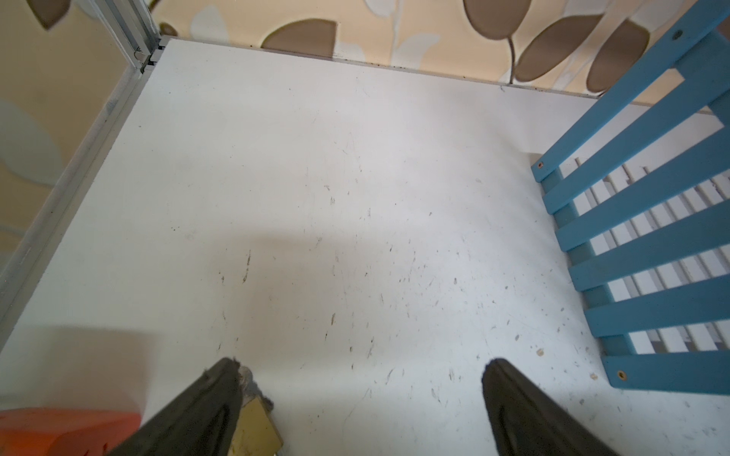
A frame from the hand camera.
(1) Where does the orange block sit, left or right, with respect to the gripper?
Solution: Left, I think.
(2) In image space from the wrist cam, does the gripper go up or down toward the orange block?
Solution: Down from the camera's view.
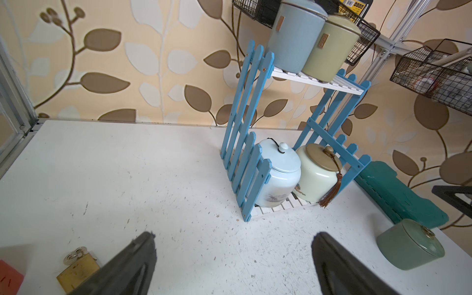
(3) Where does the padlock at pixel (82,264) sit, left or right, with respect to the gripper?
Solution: Left, I think.
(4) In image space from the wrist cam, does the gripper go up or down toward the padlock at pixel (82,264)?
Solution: Down from the camera's view.
